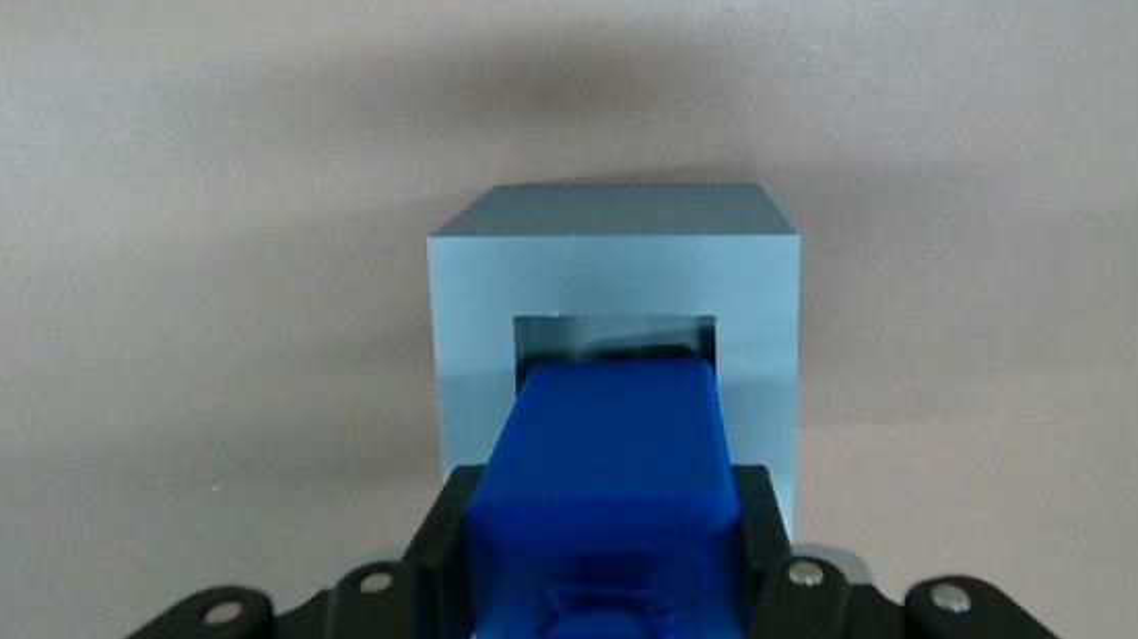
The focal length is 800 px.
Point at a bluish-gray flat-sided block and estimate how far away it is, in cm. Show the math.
Location: (559, 273)
Opposite edges: (435, 344), (795, 354)
Span in the image = sqrt((795 - 435)^2 + (354 - 344)^2) = 360 px
Real span: about 8.9 cm
Distance = focal length * real span / span in the image = 800 * 8.9 / 360 = 19.8 cm
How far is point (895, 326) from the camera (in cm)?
27.8
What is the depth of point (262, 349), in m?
0.278
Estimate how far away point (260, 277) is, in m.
0.274
